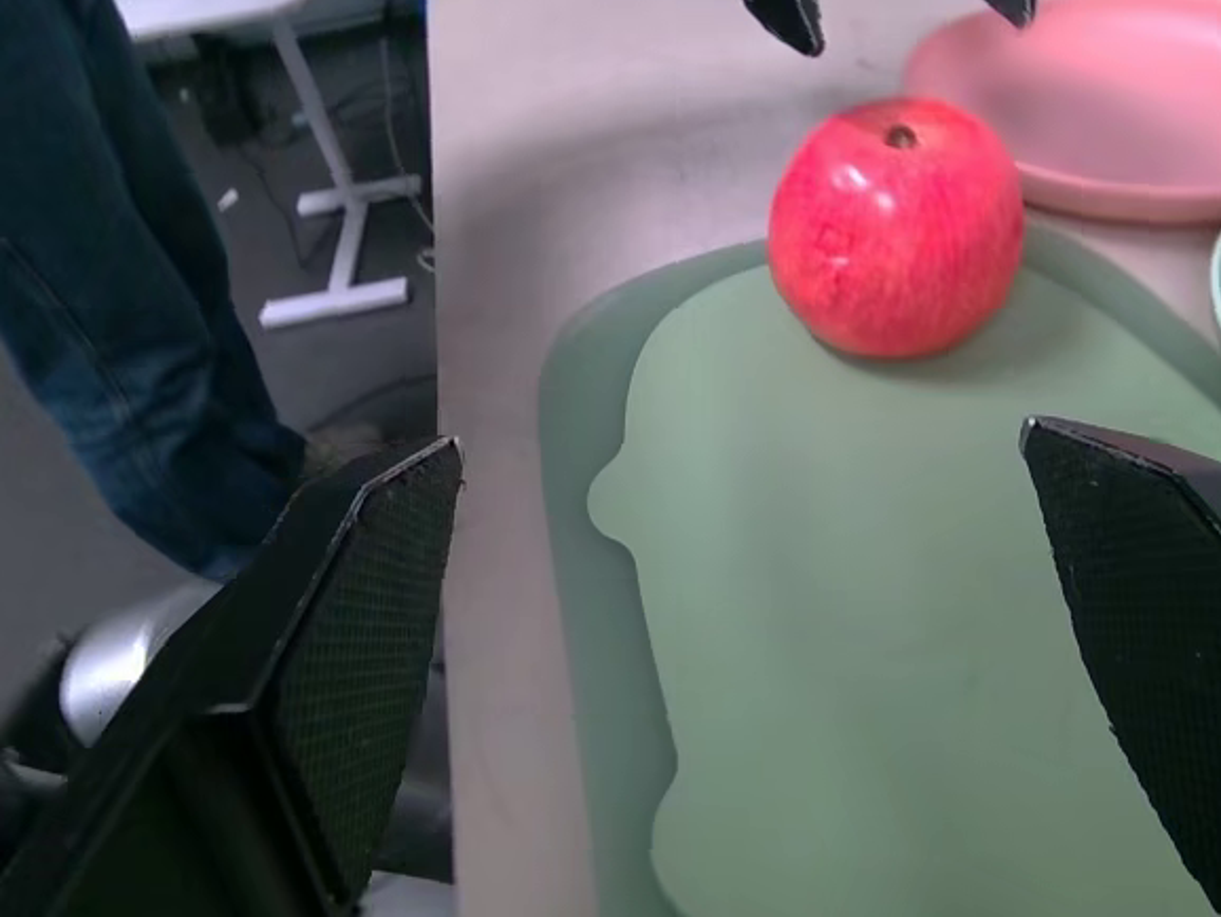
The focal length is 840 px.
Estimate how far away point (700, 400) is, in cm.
26.5
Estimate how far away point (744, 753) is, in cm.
18.5
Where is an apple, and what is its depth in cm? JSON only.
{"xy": [898, 199], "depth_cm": 22.6}
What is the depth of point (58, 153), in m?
0.705
